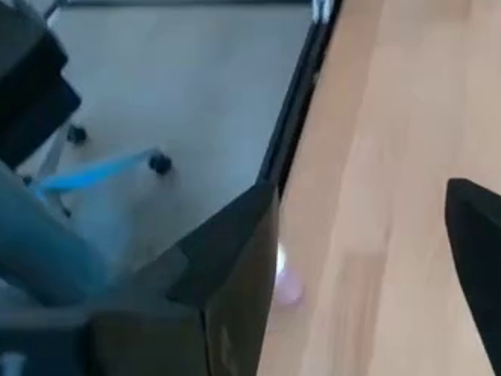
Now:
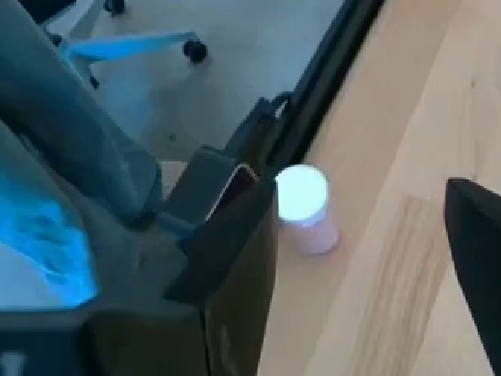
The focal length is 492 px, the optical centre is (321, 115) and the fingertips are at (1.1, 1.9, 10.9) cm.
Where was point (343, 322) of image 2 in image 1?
[315, 351]
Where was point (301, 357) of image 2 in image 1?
out of view
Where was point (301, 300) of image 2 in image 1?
[283, 341]
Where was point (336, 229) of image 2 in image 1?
[299, 283]
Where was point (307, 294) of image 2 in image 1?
[284, 337]
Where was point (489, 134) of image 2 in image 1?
[395, 193]
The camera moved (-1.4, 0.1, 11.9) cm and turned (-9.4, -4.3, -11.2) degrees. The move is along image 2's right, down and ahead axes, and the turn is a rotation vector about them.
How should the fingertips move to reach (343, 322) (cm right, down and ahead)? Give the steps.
In image 1: (315, 351)
Lens distortion: small
Corrected for the turn = (315, 351) rotated by (9.4, 4.3, 11.2) degrees = (316, 257)
Parallax in y = 257 − 322 = -65 px
Pixels from centre = 257 − 115 = 142 px
Depth = (focal length × move down − pixels from centre × move ahead) / parallax = (492 × 0.1 − 142 × 11.9) / (-65) = (49.2 − 1689.8) / (-65) = -1640.6 / (-65) = 25.2 cm
Right of the camera = (x − centre x) × depth / focal length = (343 − 321) × 25.2 / 492 = 1.1 cm
Down from the camera = (y − centre y) × depth / focal length = (322 − 115) × 25.2 / 492 = 10.6 cm
From the fingertips = (right, down, depth) − fingertips = (1.1, 10.6, 25.2) − (1.1, 1.9, 10.9) = (0.0, 8.7, 14.3) cm
Between the fingers? no
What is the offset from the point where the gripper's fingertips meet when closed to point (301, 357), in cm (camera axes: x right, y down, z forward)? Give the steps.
In image 1: out of view, so can't triangulate
Depth ≈ 23.9 cm
Right of the camera = (x − centre x) × depth / focal length = (301 − 321) × 23.9 / 492 = -1.0 cm
Down from the camera = (y − centre y) × depth / focal length = (357 − 115) × 23.9 / 492 = 11.8 cm
From the fingertips = (right, down, depth) − fingertips = (-1.0, 11.8, 23.9) − (1.1, 1.9, 10.9) = (-2.1, 9.9, 13.0) cm
Between the fingers? no
